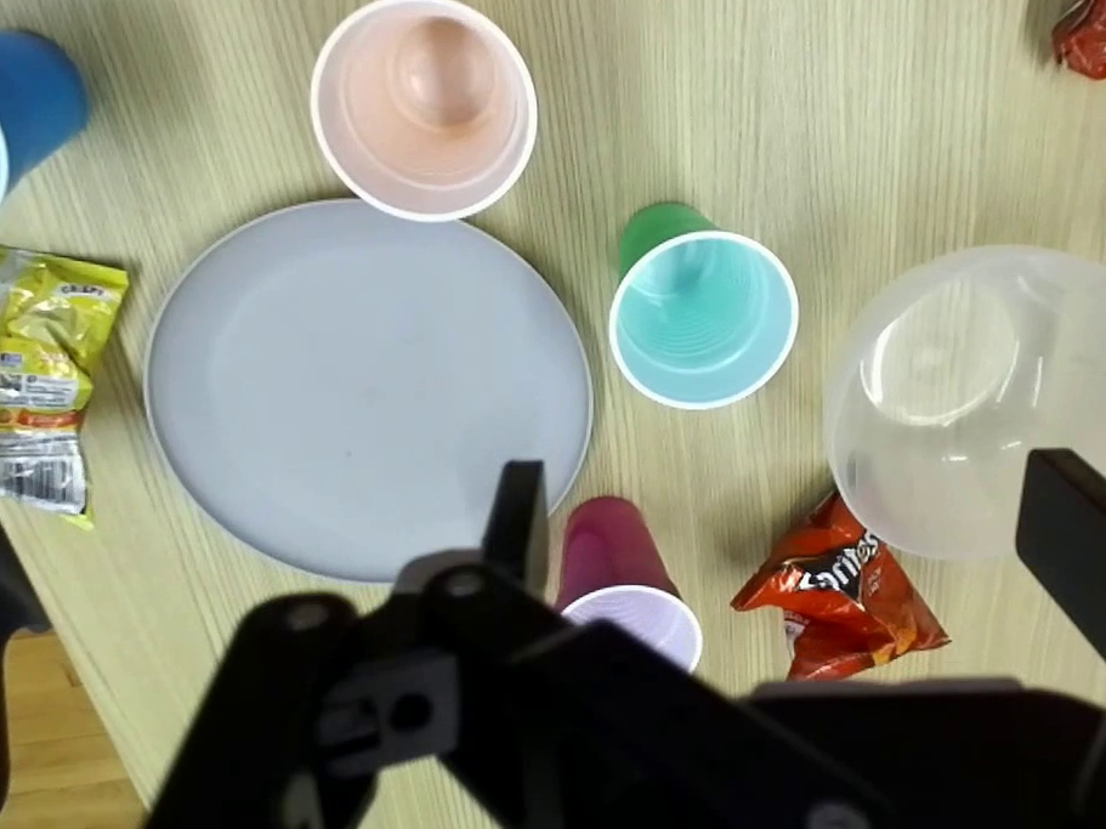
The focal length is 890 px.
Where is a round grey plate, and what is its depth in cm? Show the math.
Position in the image: (369, 362)
Opposite edges: (175, 472), (554, 294)
Size in pixels = sqrt((554 - 175)**2 + (472 - 294)**2) = 419 px
Physical size ~ 26.1 cm
Depth = focal length * physical size / size in pixels = 890 * 26.1 / 419 = 55.4 cm
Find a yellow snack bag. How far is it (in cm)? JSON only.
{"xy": [7, 311], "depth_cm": 47.4}
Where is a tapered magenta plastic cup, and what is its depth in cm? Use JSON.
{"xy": [617, 586], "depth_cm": 48.6}
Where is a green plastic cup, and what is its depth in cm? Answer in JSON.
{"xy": [703, 311], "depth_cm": 51.6}
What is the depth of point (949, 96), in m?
0.51
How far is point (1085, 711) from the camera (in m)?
0.10
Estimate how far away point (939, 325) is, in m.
0.57
